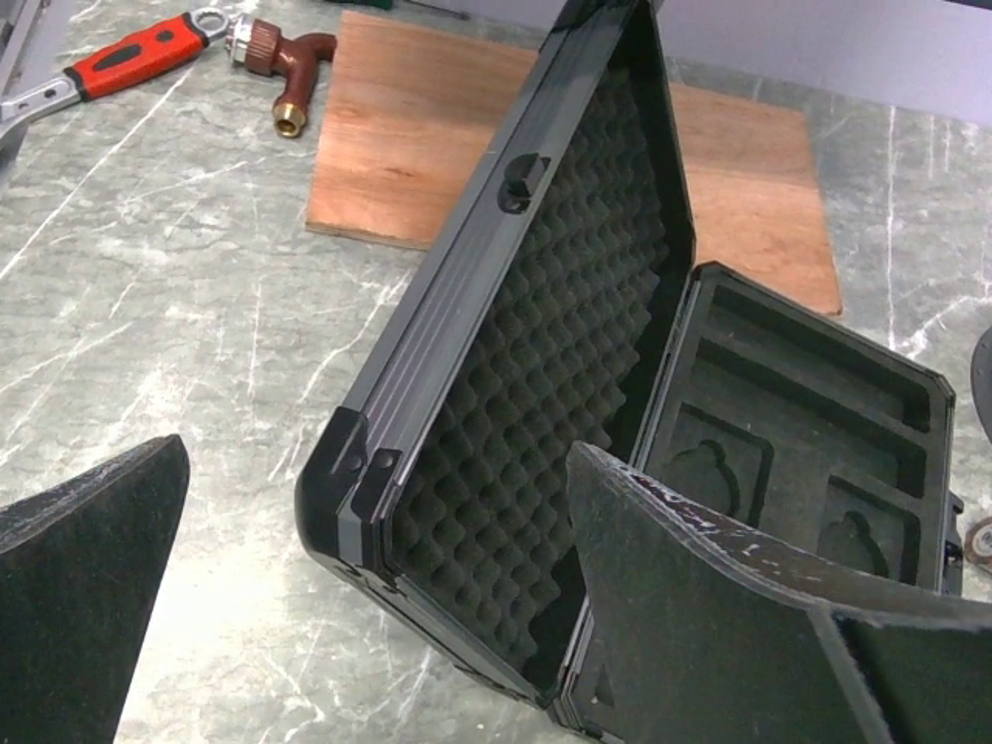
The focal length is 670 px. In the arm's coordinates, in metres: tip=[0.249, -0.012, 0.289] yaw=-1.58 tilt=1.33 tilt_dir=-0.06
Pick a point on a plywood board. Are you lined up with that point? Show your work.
Plywood board: pixel (428, 123)
Spot straight below the gripper: (338, 525)
Error right in the picture ≈ 0.075 m
Error up in the picture ≈ 0.364 m
Picture right, in the arm's axes = (cos(yaw), sin(yaw)) = (cos(-1.58), sin(-1.58)) = (-0.009, -1.000)
Picture up, in the arm's axes = (-sin(yaw), cos(yaw)) = (1.000, -0.009)
Move = error right · picture right + error up · picture up = 0.075 · (-0.009, -1.000) + 0.364 · (1.000, -0.009) = (0.363, -0.078) m
Goal = tip + move = (0.249, -0.012) + (0.363, -0.078) = (0.612, -0.090) m
Length of the move = √(0.363² + (-0.078)²) = 0.371 m
Lined up (within 0.02 m)? 0.371 ≥ 0.02, so no
